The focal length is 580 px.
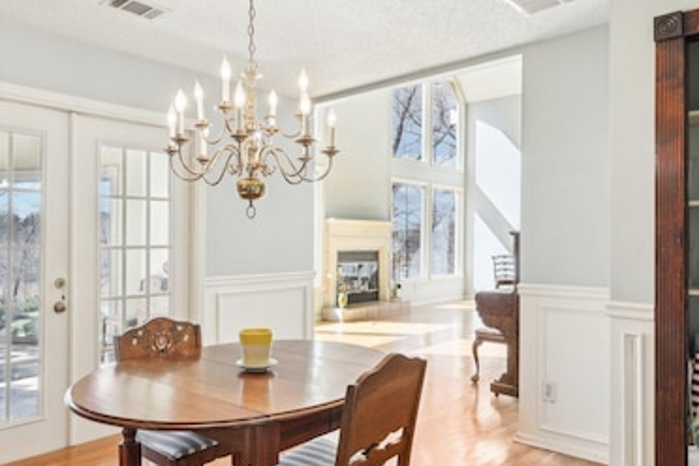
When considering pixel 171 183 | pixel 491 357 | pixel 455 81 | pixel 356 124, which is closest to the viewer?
pixel 171 183

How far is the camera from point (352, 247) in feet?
29.5

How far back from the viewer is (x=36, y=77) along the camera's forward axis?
327cm

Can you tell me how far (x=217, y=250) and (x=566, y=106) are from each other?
2499 millimetres

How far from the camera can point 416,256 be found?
10.7 meters

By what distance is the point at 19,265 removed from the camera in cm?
321

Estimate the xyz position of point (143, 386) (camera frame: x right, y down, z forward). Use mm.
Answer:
(-732, 544, 2013)

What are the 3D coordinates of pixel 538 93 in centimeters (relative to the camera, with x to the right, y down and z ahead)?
(114, -85, 360)

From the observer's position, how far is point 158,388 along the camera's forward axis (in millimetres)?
1990

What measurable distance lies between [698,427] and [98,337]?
323 centimetres

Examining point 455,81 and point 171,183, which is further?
point 455,81

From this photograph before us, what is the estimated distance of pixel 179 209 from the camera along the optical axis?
3987mm

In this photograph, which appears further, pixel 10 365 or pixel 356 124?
pixel 356 124

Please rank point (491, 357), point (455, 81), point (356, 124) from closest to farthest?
point (491, 357), point (356, 124), point (455, 81)

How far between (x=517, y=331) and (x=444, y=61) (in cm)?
201

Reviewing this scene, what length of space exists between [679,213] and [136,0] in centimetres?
269

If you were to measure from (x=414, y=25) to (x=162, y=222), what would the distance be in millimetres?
2067

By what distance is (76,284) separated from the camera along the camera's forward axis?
3.43 meters

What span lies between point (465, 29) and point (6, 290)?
9.82 feet

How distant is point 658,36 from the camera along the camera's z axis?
242cm

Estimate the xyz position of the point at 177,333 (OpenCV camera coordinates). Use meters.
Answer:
(-0.81, 0.47, 2.68)

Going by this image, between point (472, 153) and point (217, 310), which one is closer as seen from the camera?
point (217, 310)

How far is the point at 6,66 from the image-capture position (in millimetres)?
3139
